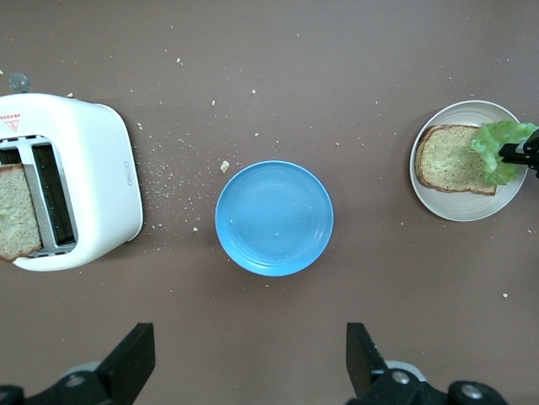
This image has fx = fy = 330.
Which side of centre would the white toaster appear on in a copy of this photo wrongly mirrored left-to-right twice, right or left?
left

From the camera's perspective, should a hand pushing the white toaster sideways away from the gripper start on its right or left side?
right

